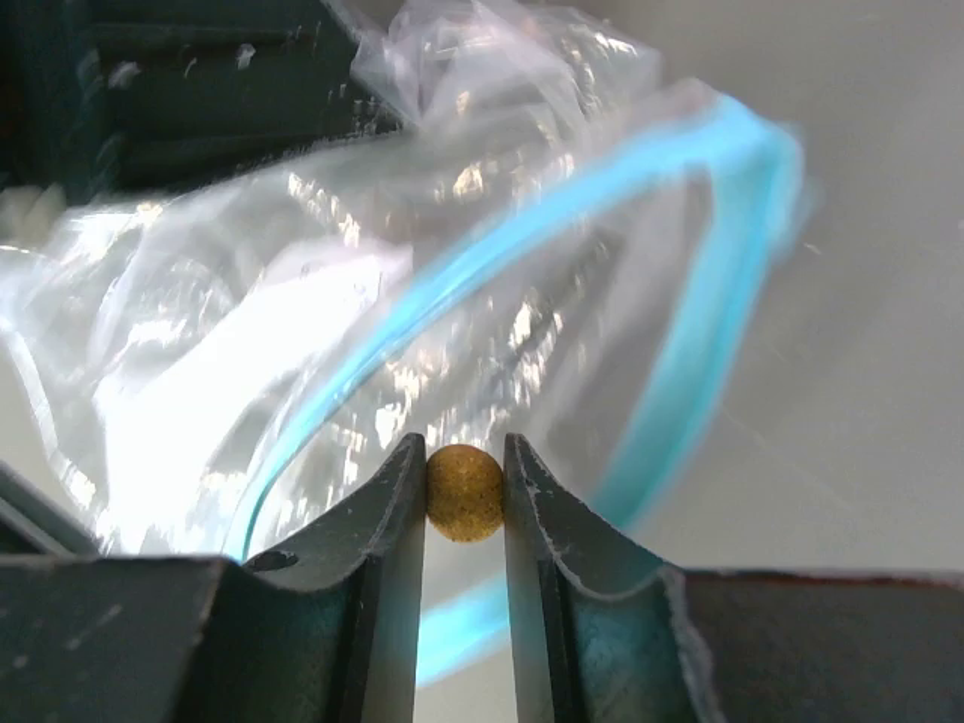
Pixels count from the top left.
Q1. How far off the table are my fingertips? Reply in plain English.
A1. The tool tip's height over the table is 0.034 meters.

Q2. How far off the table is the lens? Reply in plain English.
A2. The camera is 0.169 meters above the table.

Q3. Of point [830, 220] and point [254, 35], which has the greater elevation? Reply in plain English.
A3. The one that's higher is point [254, 35].

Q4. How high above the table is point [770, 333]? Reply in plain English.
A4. Point [770, 333] is 0.000 meters above the table.

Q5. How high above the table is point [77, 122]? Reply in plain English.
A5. Relative to the table, the height of point [77, 122] is 0.085 meters.

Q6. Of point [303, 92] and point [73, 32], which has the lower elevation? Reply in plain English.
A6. Of point [303, 92] and point [73, 32], point [303, 92] is lower.

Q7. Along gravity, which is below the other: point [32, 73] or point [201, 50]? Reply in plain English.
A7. Of point [32, 73] and point [201, 50], point [201, 50] is lower.

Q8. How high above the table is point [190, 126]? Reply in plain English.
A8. Relative to the table, the height of point [190, 126] is 0.061 meters.

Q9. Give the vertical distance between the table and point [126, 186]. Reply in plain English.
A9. Point [126, 186] is 0.075 meters above the table.

